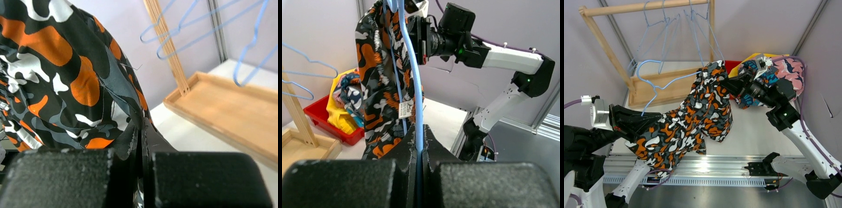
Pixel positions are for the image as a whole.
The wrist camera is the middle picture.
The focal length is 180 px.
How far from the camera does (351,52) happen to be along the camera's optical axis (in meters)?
1.019

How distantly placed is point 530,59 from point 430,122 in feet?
1.690

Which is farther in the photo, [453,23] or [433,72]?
[433,72]

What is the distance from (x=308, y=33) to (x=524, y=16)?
2.842ft

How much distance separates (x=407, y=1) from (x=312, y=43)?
61.0cm

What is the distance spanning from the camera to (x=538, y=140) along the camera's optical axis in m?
0.831

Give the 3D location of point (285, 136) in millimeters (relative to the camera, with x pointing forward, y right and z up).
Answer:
(703, -524, -127)

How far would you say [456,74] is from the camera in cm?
95.4

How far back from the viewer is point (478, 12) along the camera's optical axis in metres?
0.740

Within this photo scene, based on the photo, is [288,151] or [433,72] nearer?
[288,151]

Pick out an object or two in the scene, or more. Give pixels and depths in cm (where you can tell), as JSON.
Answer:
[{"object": "hanger", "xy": [418, 96]}, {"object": "shorts", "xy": [376, 86], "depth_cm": 27.1}]

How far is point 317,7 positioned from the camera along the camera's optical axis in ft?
2.504

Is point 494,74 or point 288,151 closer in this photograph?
point 288,151

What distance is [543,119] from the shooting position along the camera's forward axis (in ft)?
2.798

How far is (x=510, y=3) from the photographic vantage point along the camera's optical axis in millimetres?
676

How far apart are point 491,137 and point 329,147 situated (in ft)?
2.228

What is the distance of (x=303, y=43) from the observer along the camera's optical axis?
0.759 m

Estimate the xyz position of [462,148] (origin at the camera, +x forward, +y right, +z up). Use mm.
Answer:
(757, 172, -183)
